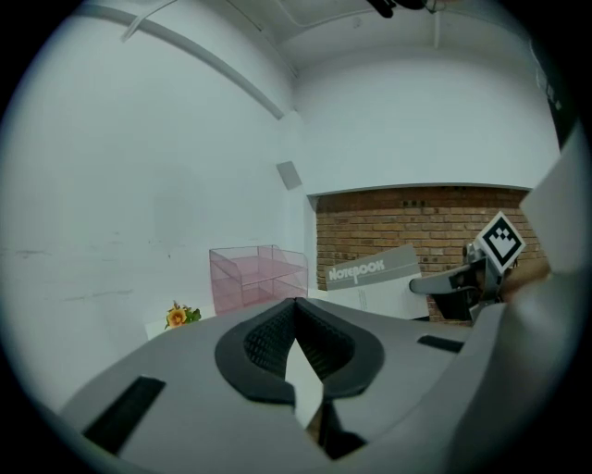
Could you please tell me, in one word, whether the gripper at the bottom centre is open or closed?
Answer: Closed
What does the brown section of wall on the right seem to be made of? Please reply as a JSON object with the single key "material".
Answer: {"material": "brick"}
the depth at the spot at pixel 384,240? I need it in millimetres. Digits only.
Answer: 927
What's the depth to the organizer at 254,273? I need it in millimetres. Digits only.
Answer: 648
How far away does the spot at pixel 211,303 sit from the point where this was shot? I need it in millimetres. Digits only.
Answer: 573
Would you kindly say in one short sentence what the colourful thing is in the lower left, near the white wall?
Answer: It is a small bunch of orange and yellow flowers with green leaves.
